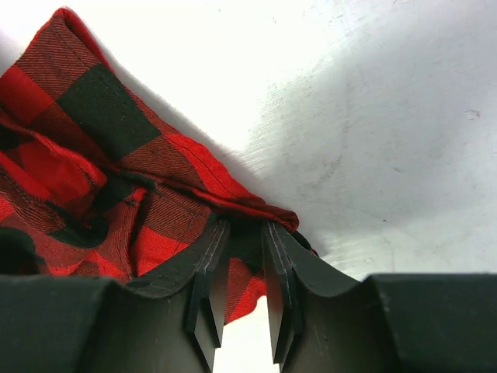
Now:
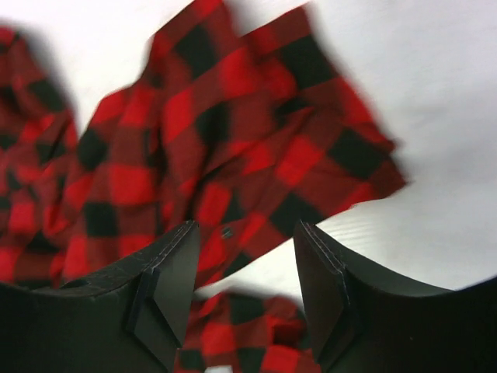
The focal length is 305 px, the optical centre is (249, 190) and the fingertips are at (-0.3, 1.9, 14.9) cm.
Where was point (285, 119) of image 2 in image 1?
[105, 219]
